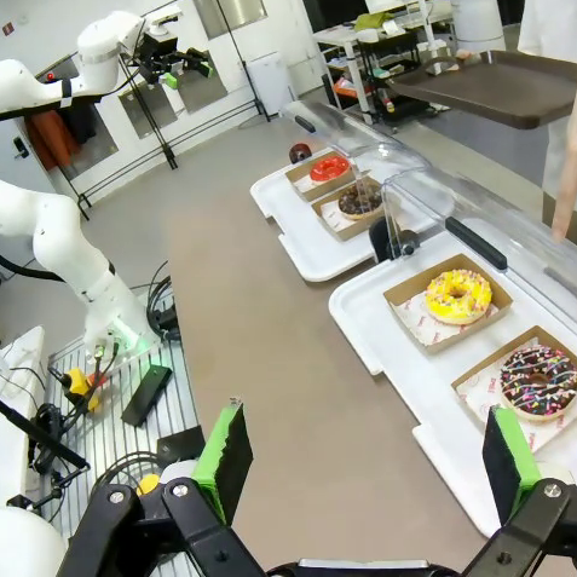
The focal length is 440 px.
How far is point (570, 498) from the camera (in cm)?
8.7
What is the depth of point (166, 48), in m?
0.769
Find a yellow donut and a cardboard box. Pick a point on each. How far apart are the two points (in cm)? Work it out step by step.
Yellow donut: pixel (460, 293), depth ≈ 61.8 cm
Cardboard box: pixel (403, 299), depth ≈ 65.6 cm
Gap in the image plane ≈ 7.9 cm
Depth gap = 65.6 − 61.8 = 3.8 cm
Straight-line distance = √(gap in the image plane² + depth gap²) = √(7.9² + 3.8²) = 8.8 cm
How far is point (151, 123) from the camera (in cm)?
374.9
